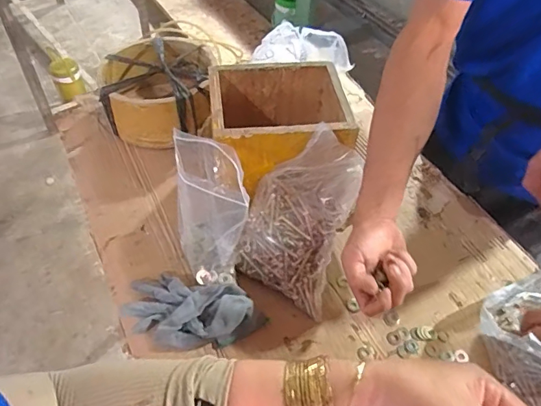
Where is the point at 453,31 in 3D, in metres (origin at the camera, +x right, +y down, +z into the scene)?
(0.240, -0.225, 0.597)

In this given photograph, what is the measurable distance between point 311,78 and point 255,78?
0.316 feet

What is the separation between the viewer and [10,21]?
1863 mm

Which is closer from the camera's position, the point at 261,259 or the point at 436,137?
the point at 261,259

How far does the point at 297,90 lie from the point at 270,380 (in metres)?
0.585

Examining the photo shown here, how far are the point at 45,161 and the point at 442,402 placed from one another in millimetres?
2126

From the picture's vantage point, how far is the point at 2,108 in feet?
7.705

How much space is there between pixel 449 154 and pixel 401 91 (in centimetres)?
26.7

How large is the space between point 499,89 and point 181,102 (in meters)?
0.519

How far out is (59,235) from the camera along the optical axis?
1759mm

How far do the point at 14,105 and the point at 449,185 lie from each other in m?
2.295

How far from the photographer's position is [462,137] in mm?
807

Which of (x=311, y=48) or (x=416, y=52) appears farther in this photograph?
(x=311, y=48)

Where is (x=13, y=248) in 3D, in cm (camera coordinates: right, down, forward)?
(-97.1, 17.0, 172.0)

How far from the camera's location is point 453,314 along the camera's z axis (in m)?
0.662

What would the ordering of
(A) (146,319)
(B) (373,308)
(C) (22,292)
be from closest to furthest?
1. (B) (373,308)
2. (A) (146,319)
3. (C) (22,292)

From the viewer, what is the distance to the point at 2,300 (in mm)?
1580

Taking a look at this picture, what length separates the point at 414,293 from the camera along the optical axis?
680mm

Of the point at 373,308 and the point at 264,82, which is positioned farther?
the point at 264,82

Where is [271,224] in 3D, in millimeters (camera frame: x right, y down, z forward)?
(1, 30, 643)

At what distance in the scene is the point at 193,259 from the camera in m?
0.683

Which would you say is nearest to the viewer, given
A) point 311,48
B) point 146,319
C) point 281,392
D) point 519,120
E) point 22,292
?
point 281,392

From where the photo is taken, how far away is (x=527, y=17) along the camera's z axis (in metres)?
0.600
